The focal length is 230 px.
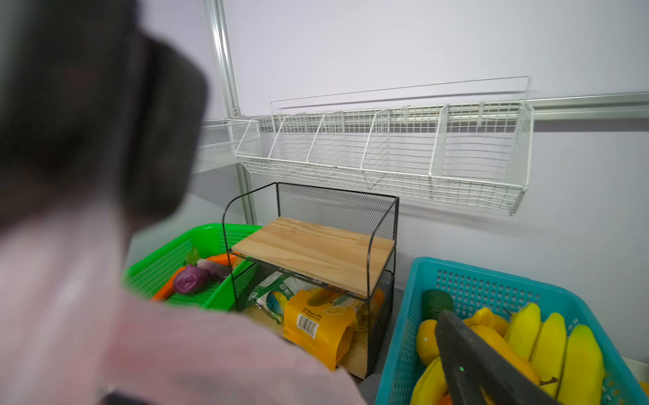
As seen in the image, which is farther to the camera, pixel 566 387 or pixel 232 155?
pixel 232 155

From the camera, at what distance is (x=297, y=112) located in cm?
61.2

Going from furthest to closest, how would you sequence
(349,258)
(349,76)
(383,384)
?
(349,76) → (349,258) → (383,384)

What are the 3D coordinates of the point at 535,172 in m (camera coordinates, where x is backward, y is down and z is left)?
(-0.391, -0.036, -0.357)

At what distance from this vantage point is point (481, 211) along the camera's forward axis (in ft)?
1.490

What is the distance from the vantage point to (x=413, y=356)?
0.371 metres

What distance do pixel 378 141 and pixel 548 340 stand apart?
41.5 centimetres

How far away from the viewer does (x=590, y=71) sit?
319mm

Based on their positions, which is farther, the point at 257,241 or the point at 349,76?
the point at 349,76

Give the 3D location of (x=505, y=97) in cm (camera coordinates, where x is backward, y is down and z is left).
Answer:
(-37.0, -14.9, -28.8)

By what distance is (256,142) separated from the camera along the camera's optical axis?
2.206 ft

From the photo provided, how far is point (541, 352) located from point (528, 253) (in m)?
0.172

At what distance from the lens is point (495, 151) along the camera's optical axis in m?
0.407

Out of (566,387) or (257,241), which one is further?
(257,241)

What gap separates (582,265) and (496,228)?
132 mm

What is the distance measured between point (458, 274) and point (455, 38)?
413 mm

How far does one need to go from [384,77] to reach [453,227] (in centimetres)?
33.2

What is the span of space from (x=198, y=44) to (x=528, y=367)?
3.094 feet

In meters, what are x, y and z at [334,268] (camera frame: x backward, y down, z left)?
(-0.370, 0.113, -0.011)

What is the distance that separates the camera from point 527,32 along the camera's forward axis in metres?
0.342

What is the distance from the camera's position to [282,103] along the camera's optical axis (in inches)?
24.92

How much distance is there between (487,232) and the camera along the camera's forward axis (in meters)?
0.457

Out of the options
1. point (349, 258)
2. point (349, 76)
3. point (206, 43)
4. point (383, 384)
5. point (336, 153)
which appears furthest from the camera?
point (206, 43)
